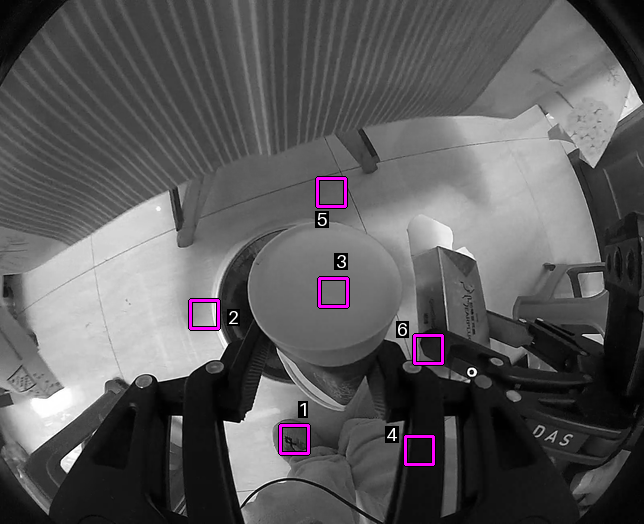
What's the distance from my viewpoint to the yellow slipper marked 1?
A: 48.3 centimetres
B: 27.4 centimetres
A
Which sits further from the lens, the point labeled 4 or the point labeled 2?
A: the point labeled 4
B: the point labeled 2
B
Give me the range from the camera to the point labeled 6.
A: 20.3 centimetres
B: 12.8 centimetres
B
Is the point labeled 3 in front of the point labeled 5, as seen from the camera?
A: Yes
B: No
A
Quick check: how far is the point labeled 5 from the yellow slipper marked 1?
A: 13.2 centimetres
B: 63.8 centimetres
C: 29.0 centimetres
B
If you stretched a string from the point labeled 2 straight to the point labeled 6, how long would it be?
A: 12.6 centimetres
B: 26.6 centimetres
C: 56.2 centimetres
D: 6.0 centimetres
C
